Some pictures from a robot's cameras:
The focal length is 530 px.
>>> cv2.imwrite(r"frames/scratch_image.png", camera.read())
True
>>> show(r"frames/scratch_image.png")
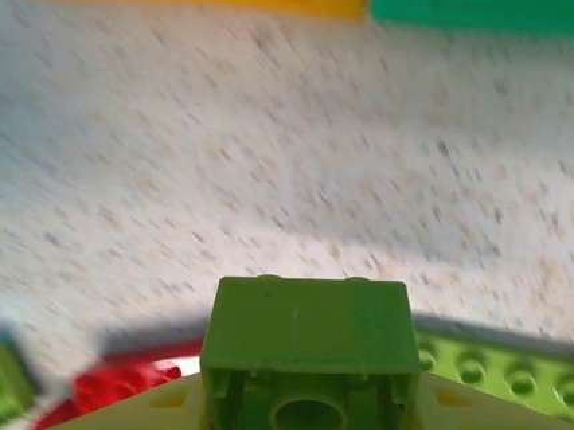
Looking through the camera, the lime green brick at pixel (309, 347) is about 3.2 in away.
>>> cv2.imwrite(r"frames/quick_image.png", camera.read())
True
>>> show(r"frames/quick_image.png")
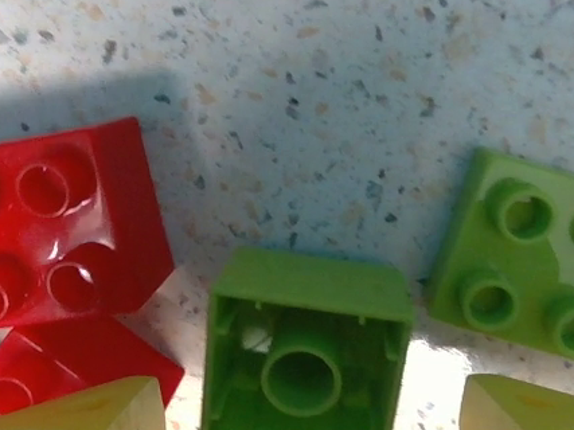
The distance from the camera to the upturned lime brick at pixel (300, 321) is 3.5 in.
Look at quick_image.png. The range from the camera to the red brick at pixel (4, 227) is 3.5 in.
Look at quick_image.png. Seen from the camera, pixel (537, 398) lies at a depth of 3.1 in.
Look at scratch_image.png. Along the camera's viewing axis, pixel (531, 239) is 6.8 in out.
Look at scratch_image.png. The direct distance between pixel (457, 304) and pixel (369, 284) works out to 3.8 in.
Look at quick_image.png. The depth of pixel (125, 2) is 3.7 in.
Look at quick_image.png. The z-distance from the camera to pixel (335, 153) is 3.8 in.
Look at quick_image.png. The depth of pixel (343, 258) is 4.0 in.
